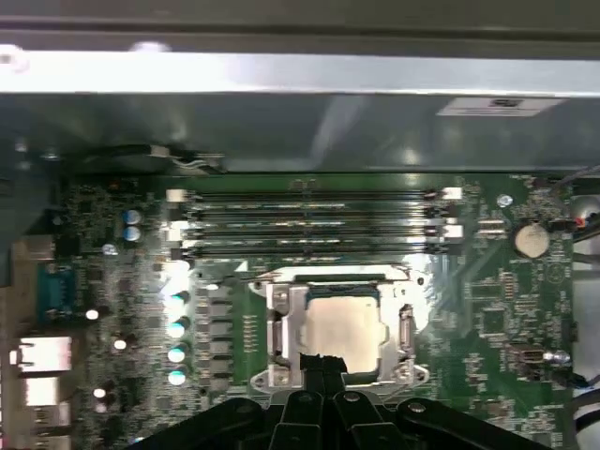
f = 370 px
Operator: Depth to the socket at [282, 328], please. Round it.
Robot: I'd say 21 cm.
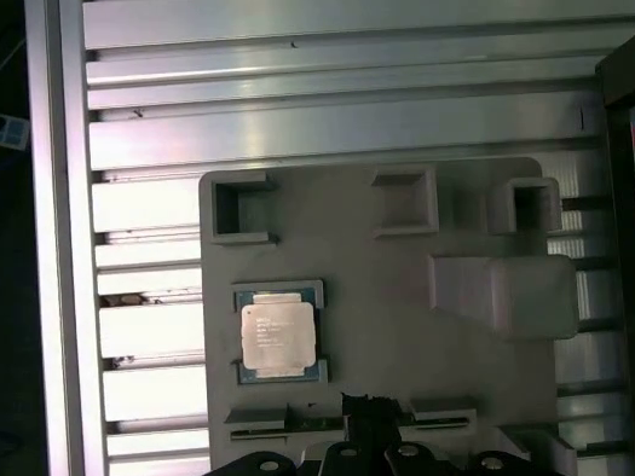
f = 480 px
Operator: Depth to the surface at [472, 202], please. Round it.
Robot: I'd say 30 cm.
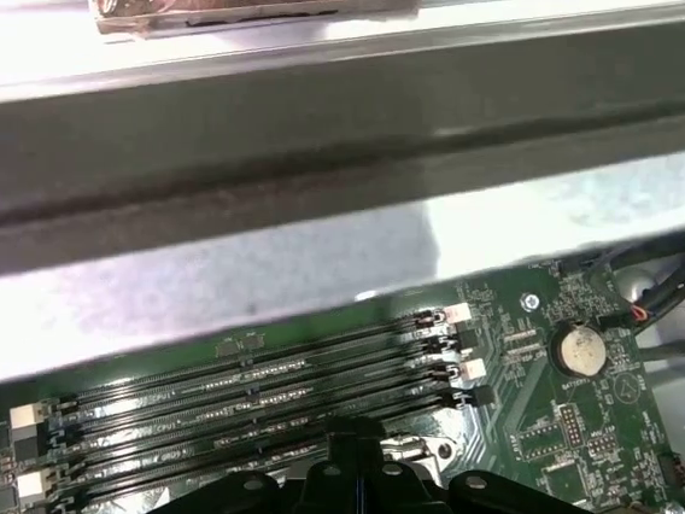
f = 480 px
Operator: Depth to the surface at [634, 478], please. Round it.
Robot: I'd say 20 cm.
